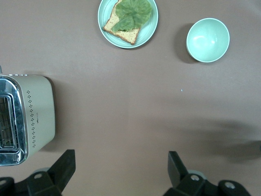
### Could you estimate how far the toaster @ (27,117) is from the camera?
about 42.7 cm

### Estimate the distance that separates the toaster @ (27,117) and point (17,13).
about 37.7 cm

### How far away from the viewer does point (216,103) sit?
about 57.7 cm

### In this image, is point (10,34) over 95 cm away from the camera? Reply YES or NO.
NO

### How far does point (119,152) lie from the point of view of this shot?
about 61.0 cm

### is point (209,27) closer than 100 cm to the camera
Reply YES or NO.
YES

